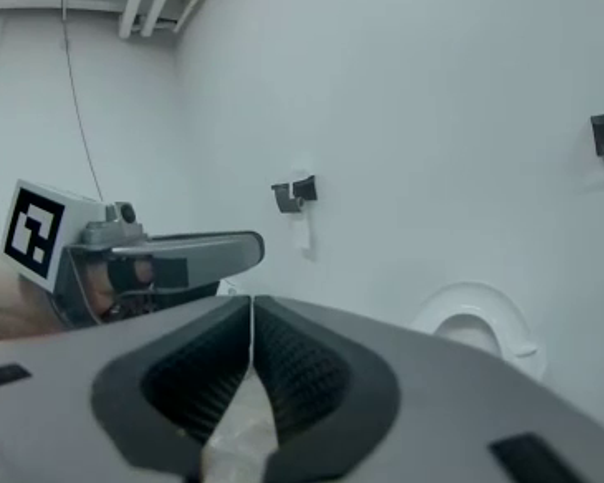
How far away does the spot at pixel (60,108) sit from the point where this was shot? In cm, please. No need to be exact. 98
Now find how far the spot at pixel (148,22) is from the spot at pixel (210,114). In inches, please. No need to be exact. 37
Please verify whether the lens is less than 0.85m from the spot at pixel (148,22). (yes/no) no
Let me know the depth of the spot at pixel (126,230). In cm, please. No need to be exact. 18
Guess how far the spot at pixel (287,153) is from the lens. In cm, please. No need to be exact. 108
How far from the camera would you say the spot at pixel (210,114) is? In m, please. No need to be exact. 1.35
